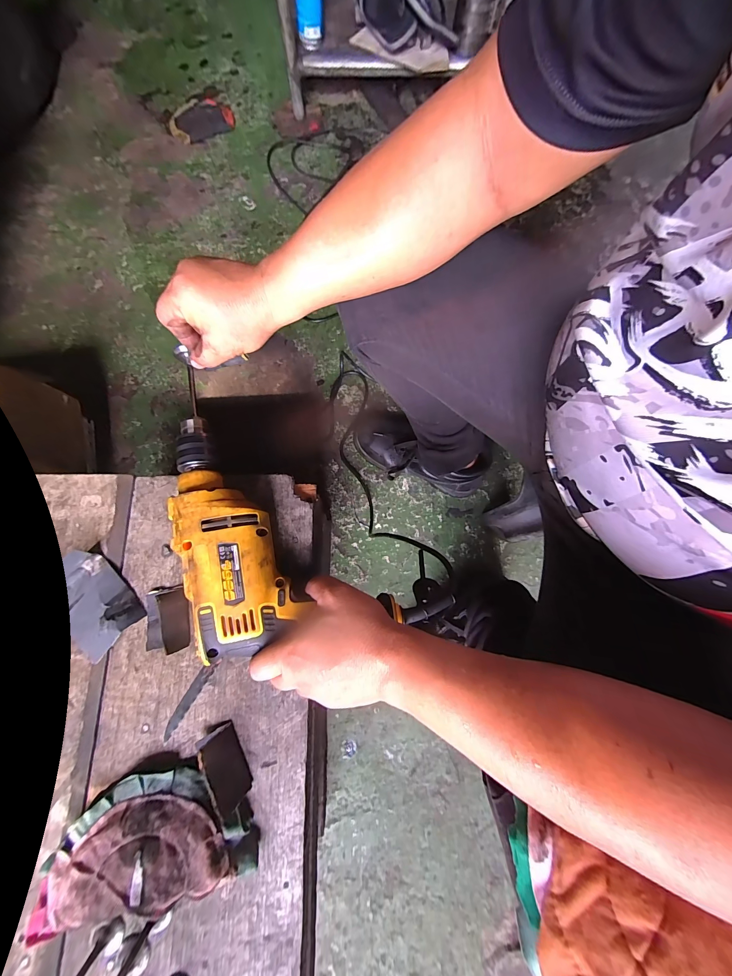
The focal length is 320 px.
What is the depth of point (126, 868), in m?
0.267
